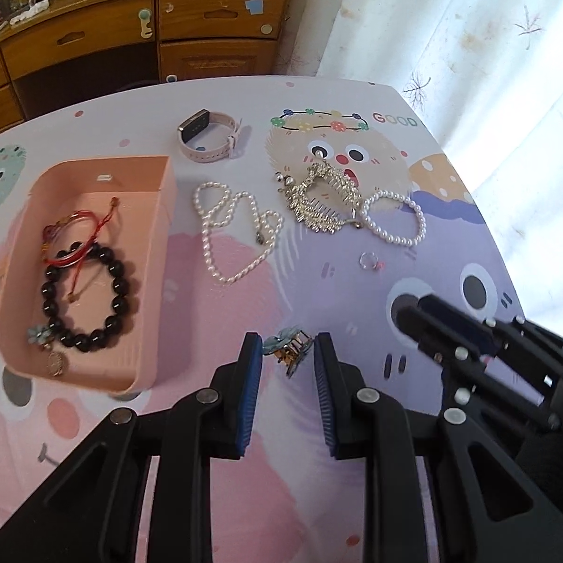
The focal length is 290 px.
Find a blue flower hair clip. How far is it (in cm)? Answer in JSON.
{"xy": [289, 345], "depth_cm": 13.0}
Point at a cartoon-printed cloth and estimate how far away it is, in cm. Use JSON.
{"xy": [438, 258], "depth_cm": 28.4}
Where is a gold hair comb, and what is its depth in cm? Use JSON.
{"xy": [325, 197], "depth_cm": 28.1}
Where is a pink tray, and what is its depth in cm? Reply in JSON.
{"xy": [165, 211], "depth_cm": 21.2}
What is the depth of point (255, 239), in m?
0.247
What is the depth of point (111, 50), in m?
0.514
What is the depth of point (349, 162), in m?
0.310
